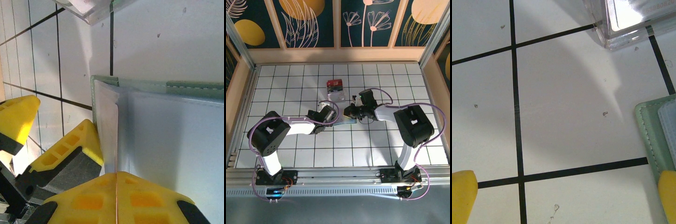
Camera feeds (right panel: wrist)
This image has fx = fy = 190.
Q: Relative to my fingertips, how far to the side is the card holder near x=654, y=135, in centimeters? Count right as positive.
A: +5.0
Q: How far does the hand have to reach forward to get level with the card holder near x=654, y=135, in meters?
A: 0.019
